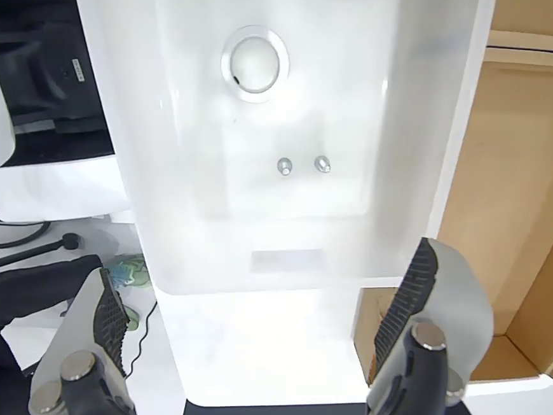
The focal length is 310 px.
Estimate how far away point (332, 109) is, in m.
0.24
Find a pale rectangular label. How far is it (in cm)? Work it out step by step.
Pixel: (286, 260)
Edges: (251, 262), (324, 261)
Apparent span = √((324 - 251)² + (262 - 261)²) = 73 px
True span ≈ 5.9 cm
Distance from the camera = focal length · true span / apparent span = 310 · 5.9 / 73 = 25.1 cm
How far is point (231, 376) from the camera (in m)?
0.43
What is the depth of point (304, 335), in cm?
38.9
